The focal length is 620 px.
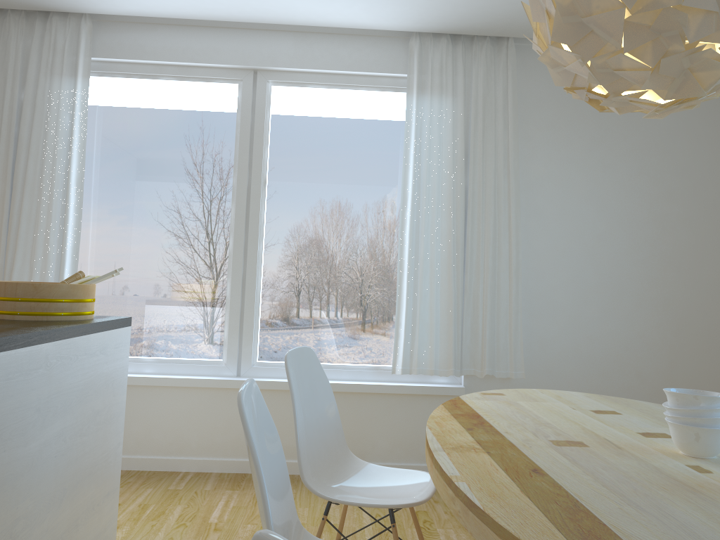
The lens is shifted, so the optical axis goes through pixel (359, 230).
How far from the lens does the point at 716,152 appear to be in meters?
3.97

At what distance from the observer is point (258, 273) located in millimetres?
3852

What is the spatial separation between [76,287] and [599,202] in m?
3.03

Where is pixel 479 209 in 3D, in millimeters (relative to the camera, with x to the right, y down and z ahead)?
(727, -132, 3798)

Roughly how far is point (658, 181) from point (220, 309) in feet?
9.40

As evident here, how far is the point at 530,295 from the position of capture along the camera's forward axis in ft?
12.6

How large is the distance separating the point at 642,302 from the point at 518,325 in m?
0.82

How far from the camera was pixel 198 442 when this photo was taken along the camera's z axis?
367 cm

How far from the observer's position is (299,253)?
3889 mm

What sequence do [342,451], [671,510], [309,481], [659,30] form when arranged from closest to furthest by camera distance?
1. [671,510]
2. [659,30]
3. [309,481]
4. [342,451]

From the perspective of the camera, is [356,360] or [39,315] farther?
[356,360]

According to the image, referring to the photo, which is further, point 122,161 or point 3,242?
point 122,161

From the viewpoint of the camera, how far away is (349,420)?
147 inches

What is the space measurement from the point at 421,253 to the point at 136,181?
71.8 inches

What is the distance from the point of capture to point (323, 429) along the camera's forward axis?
2217 millimetres

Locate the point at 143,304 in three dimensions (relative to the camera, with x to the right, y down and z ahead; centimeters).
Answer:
(-133, 45, 382)

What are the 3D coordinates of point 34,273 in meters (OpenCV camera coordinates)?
(-1.89, 0.25, 3.61)

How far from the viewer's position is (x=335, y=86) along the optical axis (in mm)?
3977

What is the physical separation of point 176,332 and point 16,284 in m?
1.59

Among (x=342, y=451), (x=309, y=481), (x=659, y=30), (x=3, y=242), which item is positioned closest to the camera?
(x=659, y=30)

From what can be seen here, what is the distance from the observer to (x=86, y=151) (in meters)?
3.89

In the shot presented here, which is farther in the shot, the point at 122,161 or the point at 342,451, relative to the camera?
the point at 122,161

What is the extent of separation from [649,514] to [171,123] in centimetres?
348
